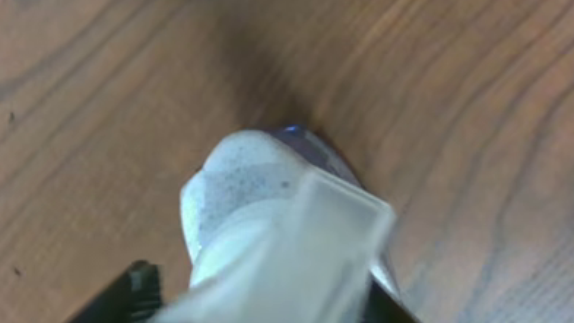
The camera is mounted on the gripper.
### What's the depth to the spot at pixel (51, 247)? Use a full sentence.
Looking through the camera, the spot at pixel (51, 247) is about 0.25 m away.

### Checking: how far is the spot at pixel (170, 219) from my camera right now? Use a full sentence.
The camera sees the spot at pixel (170, 219) at a depth of 0.24 m.

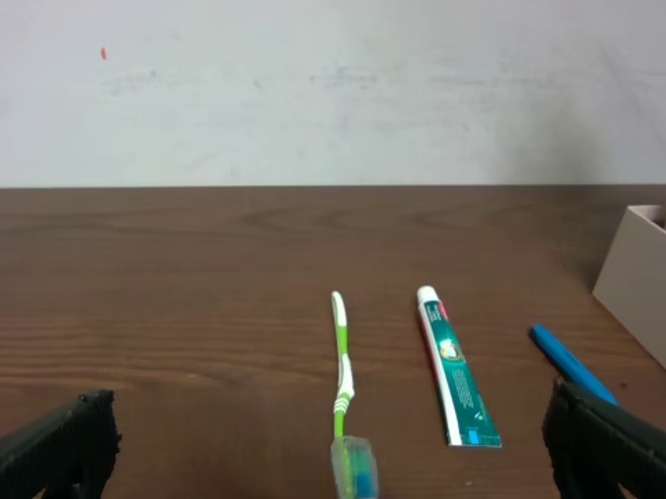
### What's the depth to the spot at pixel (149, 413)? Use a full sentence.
Looking through the camera, the spot at pixel (149, 413) is about 0.29 m away.

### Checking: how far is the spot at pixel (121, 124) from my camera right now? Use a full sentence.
The camera sees the spot at pixel (121, 124) at a depth of 0.55 m.

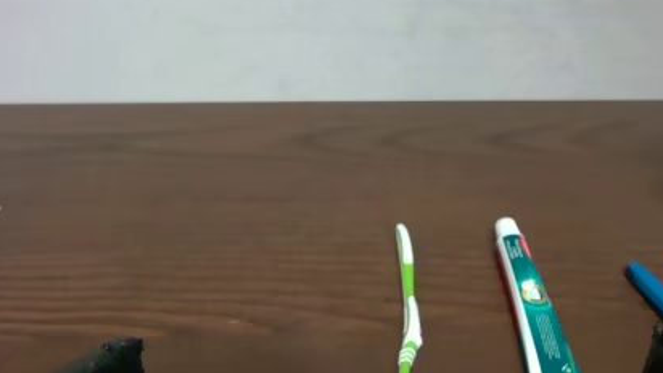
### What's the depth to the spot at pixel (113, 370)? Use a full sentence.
Looking through the camera, the spot at pixel (113, 370) is about 0.09 m away.

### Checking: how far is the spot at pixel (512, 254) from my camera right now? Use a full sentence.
The camera sees the spot at pixel (512, 254) at a depth of 0.34 m.

